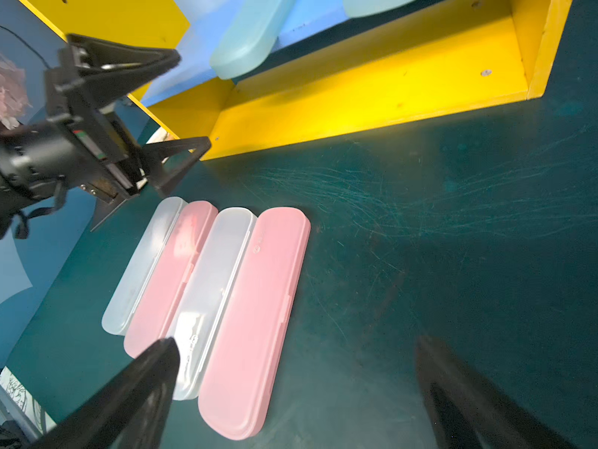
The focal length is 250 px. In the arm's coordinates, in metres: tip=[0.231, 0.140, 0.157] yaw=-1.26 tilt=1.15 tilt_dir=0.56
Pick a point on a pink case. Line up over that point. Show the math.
Pink case: pixel (236, 387)
Where the gripper would land: (385, 383)
Error right in the picture ≈ -0.139 m
Error up in the picture ≈ -0.002 m
Picture right, in the arm's axes = (cos(yaw), sin(yaw)) = (cos(-1.26), sin(-1.26)) = (0.306, -0.952)
Picture up, in the arm's axes = (-sin(yaw), cos(yaw)) = (0.952, 0.306)
Move = error right × picture right + error up × picture up = -0.139 × (0.306, -0.952) + (-0.002) × (0.952, 0.306) = (-0.044, 0.132) m
Target = tip + move = (0.231, 0.140) + (-0.044, 0.132) = (0.187, 0.272) m
Length of the move = √((-0.044)² + 0.132²) = 0.139 m
Lined up before moving (within 0.02 m)? 0.139 ≥ 0.02, so no
